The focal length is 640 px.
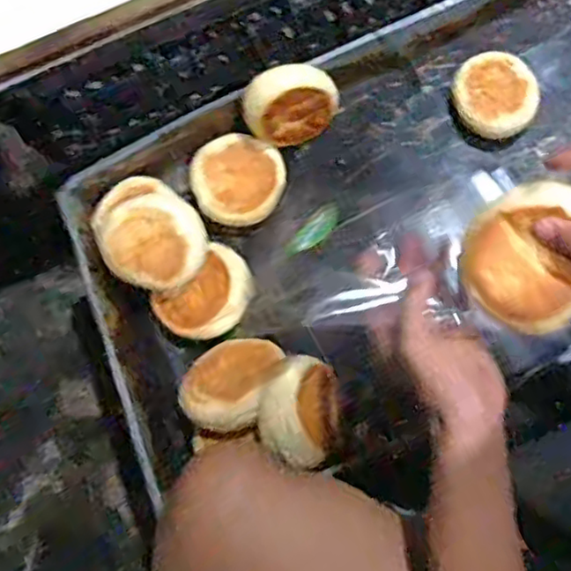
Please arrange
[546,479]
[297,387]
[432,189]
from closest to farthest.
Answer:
[546,479], [297,387], [432,189]

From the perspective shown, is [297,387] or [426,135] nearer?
[297,387]

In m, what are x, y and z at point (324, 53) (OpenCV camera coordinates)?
(0.047, -0.273, 0.726)

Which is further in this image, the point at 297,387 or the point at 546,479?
the point at 297,387

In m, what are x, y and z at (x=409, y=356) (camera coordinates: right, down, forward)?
(0.077, 0.042, 0.391)

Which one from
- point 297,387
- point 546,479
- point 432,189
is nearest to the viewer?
point 546,479

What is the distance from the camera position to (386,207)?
68.5 cm

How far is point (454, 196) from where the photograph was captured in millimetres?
664

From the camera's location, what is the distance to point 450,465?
386 millimetres

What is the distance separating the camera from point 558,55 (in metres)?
0.653

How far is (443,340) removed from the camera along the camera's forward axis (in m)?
0.394

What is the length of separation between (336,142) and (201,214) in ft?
0.534

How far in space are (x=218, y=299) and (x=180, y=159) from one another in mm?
164

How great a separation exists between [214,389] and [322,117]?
29.5cm

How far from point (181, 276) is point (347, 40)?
12.71 inches

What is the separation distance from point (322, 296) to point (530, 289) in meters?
0.316

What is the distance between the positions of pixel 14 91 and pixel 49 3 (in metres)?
0.094

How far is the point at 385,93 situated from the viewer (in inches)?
27.42

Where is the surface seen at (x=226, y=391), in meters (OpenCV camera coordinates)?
(-0.047, 0.093, 0.638)

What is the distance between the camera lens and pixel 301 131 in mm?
688

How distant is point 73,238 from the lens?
70.7 centimetres

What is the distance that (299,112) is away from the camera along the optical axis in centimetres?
66.6
